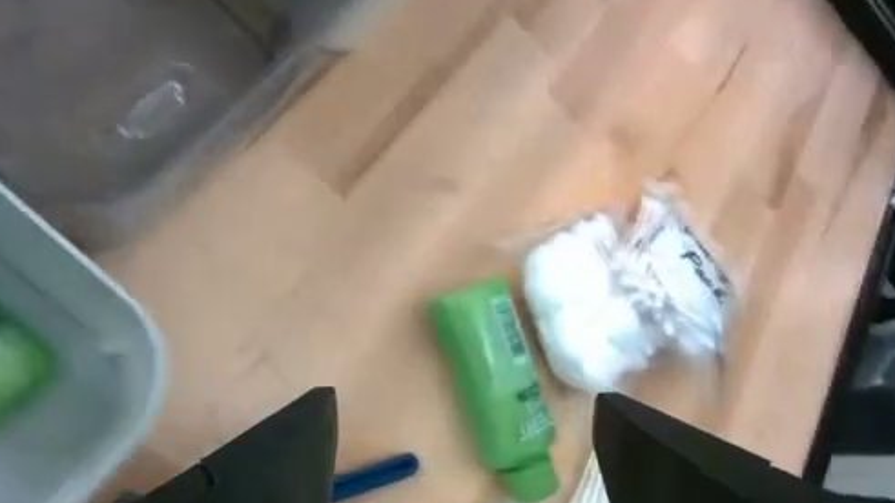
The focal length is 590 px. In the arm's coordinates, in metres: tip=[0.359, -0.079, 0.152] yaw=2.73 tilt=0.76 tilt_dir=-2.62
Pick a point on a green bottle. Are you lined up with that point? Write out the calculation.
Green bottle: at (498, 394)
Going straight down, the gripper lands at: (260, 436)
Error right in the picture ≈ 0.090 m
Error up in the picture ≈ 0.018 m
Picture right, in the arm's axes = (cos(yaw), sin(yaw)) = (cos(2.73), sin(2.73)) = (-0.916, 0.400)
Picture up, in the arm's axes = (-sin(yaw), cos(yaw)) = (-0.400, -0.916)
Move = error right × picture right + error up × picture up = 0.090 × (-0.916, 0.400) + 0.018 × (-0.400, -0.916) = (-0.090, 0.020) m
Target = tip + move = (0.359, -0.079) + (-0.090, 0.020) = (0.269, -0.059) m
Length of the move = √((-0.090)² + 0.020²) = 0.092 m
Lined up (within 0.02 m)? 0.092 ≥ 0.02, so no
